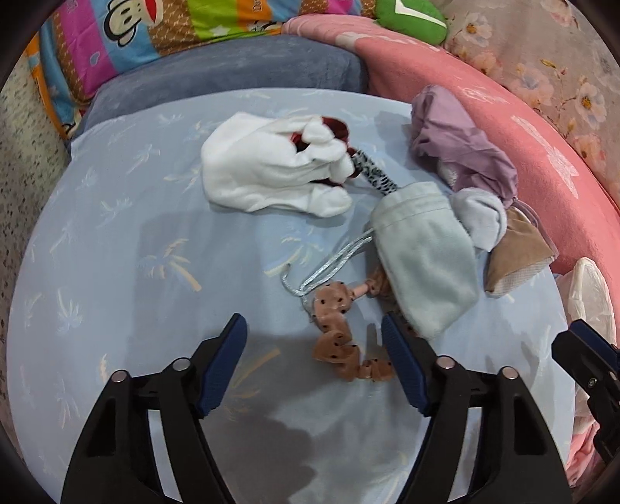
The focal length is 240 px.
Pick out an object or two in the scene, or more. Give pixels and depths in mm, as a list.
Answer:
- blue table cover [116,271]: 134 mm

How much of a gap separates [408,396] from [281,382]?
0.232 feet

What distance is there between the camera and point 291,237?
0.533 ft

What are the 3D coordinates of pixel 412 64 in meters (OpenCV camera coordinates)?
(0.218, -0.423, 0.375)

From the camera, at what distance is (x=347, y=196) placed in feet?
0.508

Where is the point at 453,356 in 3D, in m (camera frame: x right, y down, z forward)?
(0.093, 0.069, 0.131)

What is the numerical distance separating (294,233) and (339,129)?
8.1 centimetres

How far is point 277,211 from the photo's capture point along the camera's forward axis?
17.1 centimetres

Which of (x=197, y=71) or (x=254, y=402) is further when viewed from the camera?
(x=197, y=71)

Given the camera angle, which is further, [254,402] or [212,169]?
[212,169]

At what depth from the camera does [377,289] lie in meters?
0.140

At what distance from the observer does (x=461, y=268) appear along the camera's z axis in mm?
129

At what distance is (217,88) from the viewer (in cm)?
35.5

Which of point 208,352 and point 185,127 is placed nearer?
point 208,352

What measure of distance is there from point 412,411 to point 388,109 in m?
0.347

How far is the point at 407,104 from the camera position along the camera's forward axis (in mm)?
306

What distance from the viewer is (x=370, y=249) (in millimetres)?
164

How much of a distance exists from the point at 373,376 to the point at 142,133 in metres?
0.360
